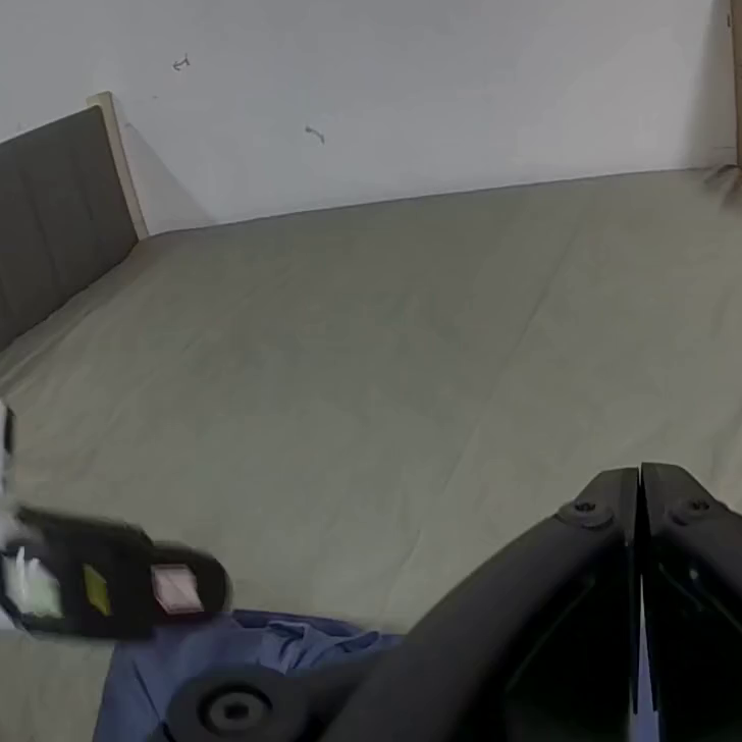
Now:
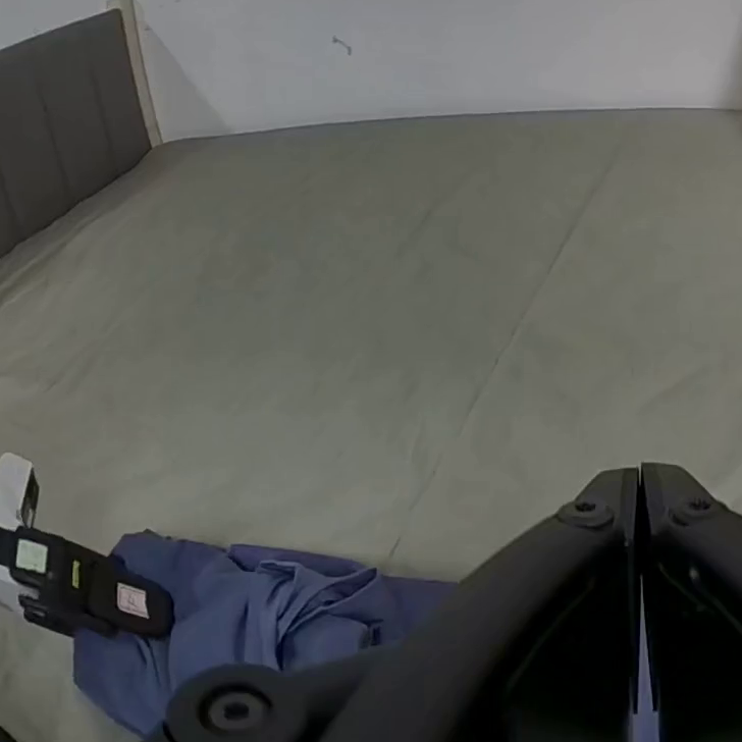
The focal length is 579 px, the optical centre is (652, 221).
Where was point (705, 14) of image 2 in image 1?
[660, 79]
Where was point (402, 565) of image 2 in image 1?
[390, 622]
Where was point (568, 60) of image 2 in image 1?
[532, 135]
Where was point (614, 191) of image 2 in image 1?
[579, 261]
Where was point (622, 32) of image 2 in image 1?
[581, 103]
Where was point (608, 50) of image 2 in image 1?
[570, 122]
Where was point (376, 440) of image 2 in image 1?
[363, 512]
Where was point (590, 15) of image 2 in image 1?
[549, 90]
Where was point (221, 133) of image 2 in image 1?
[205, 224]
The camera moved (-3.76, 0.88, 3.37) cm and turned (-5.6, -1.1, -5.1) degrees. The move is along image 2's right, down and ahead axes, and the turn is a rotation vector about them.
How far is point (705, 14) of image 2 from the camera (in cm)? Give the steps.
Match in image 1: (660, 79)
Lens distortion: too large to triangulate
Depth by eye ≈ 112.2 cm
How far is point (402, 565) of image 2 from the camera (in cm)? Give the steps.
Match in image 1: (390, 622)
Lens distortion: too large to triangulate
Depth by eye ≈ 30.7 cm
